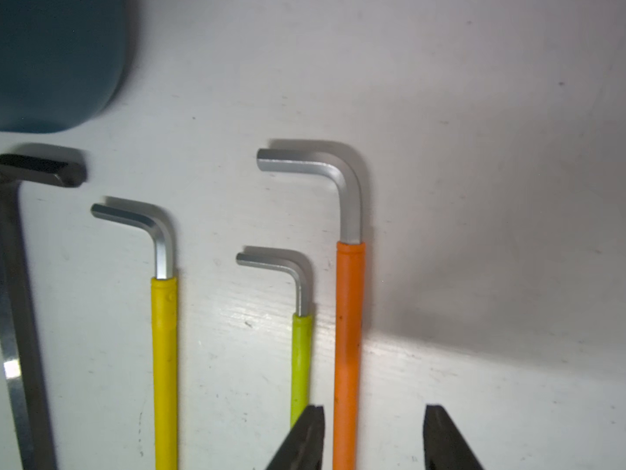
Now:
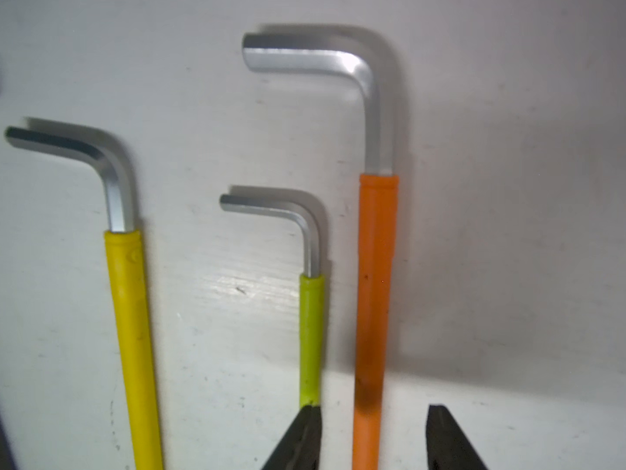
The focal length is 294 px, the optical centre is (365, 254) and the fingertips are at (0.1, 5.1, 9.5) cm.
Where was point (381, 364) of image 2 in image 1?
[356, 388]
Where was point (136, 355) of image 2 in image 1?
[165, 374]
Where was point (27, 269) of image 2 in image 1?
[90, 303]
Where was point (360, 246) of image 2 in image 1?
[336, 294]
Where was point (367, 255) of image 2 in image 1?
[342, 301]
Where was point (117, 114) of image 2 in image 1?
[167, 195]
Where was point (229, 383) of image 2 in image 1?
[236, 400]
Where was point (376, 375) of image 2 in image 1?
[352, 398]
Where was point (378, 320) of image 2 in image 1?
[352, 352]
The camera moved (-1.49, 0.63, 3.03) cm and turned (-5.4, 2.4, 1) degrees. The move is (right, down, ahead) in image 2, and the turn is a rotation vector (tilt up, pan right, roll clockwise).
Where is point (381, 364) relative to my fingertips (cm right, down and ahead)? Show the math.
Match in image 1: (356, 388)
Lens distortion: small
With the camera's turn undone = (356, 388) rotated by (5.4, -2.4, -1) degrees = (346, 356)
Disparity in x = 346 - 381 = -35 px
Pixels from centre = 346 - 365 = -19 px
Depth = (focal length * move right - pixels from centre * move ahead) / disparity = (294 * (-1.49) - (-19) * 3.03) / (-35) = (-438.06 - (-57.57)) / (-35) = -380.49 / (-35) = 10.9 cm
Right of the camera: about 0.6 cm
Down from the camera: about 3.8 cm
From the fingertips = (right, down, depth) - fingertips = (0.6, 3.8, 10.9) - (0.1, 5.1, 9.5) = (0.5, -1.3, 1.4) cm
Would the fingertips close on that exact spot? no
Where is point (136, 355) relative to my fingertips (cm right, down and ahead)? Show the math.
Match in image 1: (165, 374)
Lens distortion: small, but non-square pixels can throw off triangulation
Depth: about 10.9 cm
Right of the camera: about -8.5 cm
Down from the camera: about 3.5 cm
From the fingertips = (right, down, depth) - fingertips = (-8.5, 3.5, 10.9) - (0.1, 5.1, 9.5) = (-8.6, -1.6, 1.4) cm
Would the fingertips close on that exact spot? no
